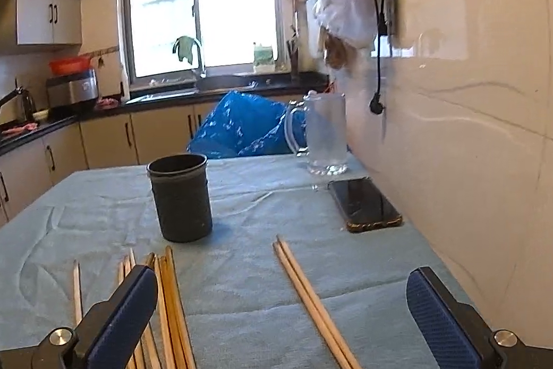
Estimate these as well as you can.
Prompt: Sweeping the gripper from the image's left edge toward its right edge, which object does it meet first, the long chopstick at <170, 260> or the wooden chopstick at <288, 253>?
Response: the long chopstick

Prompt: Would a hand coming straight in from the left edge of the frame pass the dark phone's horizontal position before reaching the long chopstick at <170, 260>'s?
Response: no

